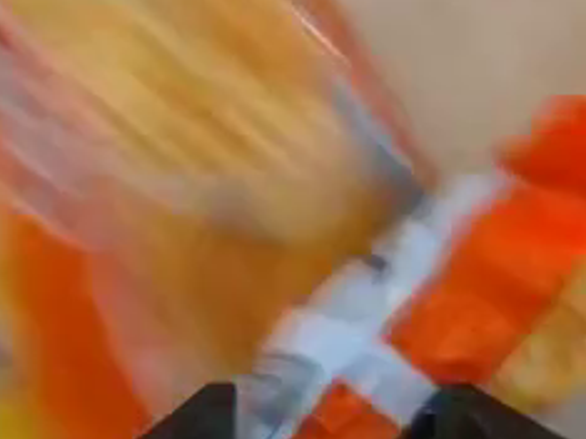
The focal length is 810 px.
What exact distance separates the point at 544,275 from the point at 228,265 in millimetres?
54

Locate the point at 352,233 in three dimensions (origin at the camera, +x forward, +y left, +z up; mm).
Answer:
(145, -10, -3)

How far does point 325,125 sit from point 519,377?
55 millimetres

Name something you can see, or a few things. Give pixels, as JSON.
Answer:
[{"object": "orange packet", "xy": [78, 190]}]

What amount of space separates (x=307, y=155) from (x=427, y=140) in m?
0.023

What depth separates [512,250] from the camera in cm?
11.5

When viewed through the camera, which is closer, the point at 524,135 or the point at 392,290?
the point at 392,290

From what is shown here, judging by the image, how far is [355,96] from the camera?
0.469 feet

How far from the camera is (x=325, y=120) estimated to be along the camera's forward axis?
14.2 cm

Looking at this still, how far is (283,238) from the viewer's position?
143mm

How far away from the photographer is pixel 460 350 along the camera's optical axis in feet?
0.364

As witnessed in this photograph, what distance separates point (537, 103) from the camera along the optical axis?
152 mm

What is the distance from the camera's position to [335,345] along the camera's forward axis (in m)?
0.111

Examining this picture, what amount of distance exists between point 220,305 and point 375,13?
58 mm

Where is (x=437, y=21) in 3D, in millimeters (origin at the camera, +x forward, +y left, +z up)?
(147, -25, 35)

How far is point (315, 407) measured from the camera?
10.7cm
